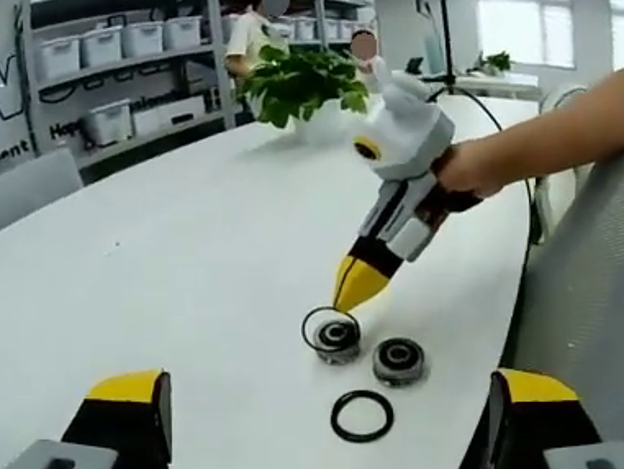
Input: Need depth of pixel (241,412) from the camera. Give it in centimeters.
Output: Approx. 24.7 centimeters.
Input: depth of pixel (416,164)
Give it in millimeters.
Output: Approx. 255 millimeters.
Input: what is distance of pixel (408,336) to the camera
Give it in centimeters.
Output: Approx. 29.8 centimeters.
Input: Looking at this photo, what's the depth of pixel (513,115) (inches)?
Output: Approx. 45.0 inches.
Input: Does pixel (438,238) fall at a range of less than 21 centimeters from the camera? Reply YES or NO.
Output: NO.
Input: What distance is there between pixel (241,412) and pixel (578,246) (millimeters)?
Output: Approx. 345 millimeters.
